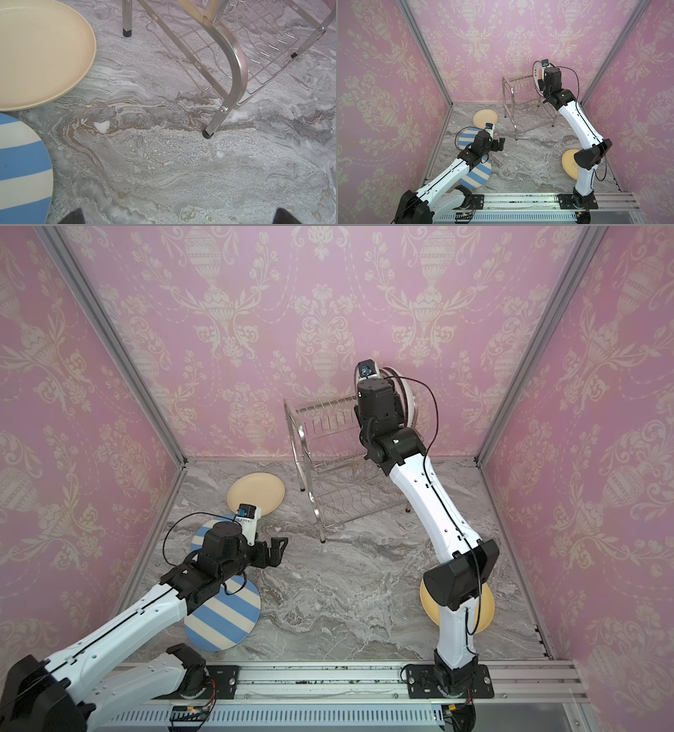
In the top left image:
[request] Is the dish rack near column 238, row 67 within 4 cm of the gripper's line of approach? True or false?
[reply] False.
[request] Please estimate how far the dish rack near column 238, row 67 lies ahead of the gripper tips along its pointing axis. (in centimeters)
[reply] Along the gripper's pointing direction, the dish rack near column 238, row 67 lies ahead of the fingertips by 13 cm.
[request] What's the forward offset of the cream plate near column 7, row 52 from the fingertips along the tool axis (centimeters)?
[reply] Projected onto the approach axis, the distance from the fingertips to the cream plate near column 7, row 52 comes to 23 cm.
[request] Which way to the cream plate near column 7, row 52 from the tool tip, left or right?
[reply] To grasp the cream plate near column 7, row 52, the jaws have to slide left.
